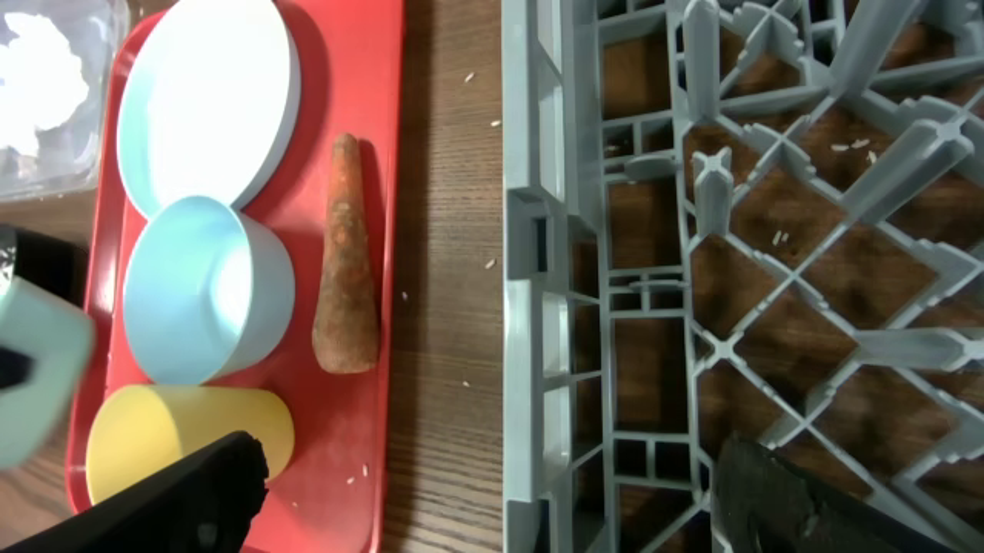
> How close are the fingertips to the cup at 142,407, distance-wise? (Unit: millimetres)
About 259 millimetres
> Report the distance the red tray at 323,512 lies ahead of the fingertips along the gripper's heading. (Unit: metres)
About 0.137 metres
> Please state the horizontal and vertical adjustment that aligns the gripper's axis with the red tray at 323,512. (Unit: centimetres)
Left by 9.8 centimetres and down by 17.9 centimetres
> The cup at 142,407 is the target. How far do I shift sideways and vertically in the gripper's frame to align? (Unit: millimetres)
Left by 189 millimetres and down by 106 millimetres
